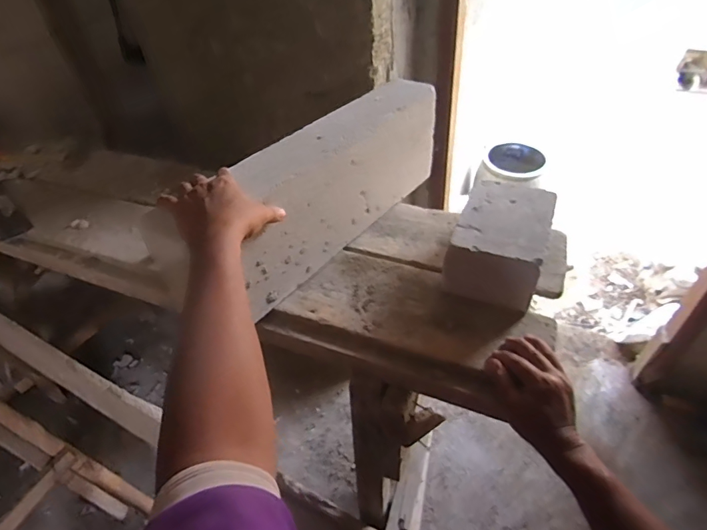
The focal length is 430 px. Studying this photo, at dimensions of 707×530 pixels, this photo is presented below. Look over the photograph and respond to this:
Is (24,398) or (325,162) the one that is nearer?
(325,162)

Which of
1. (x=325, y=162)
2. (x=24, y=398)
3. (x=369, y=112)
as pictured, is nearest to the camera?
(x=325, y=162)

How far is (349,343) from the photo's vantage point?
628 millimetres

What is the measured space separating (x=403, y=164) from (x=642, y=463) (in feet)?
4.005

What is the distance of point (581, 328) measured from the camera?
5.810 feet

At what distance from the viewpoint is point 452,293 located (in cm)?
66.5

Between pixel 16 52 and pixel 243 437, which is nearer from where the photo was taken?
pixel 243 437

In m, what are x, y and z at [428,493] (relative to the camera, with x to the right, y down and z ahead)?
(0.241, 0.735, 1.366)

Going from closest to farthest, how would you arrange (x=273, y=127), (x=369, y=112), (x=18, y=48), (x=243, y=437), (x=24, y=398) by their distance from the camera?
(x=243, y=437) → (x=369, y=112) → (x=273, y=127) → (x=18, y=48) → (x=24, y=398)

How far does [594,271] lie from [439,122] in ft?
3.963

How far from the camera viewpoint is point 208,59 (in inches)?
42.26

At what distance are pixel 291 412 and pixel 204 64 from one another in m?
1.191

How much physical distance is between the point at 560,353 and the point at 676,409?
405mm

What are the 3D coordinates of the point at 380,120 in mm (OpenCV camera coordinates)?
(45, -242, 713)

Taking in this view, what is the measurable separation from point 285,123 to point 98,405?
0.862 metres

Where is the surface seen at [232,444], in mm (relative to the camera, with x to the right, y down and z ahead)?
(-89, 133, 314)

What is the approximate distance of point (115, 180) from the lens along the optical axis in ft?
3.316

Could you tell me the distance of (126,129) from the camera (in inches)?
57.81

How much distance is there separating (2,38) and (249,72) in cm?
93.8

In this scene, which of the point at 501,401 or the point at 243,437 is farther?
the point at 501,401

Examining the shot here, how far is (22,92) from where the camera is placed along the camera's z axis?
1.408 metres

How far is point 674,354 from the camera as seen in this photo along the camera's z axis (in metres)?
1.329

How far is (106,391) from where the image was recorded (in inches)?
38.21
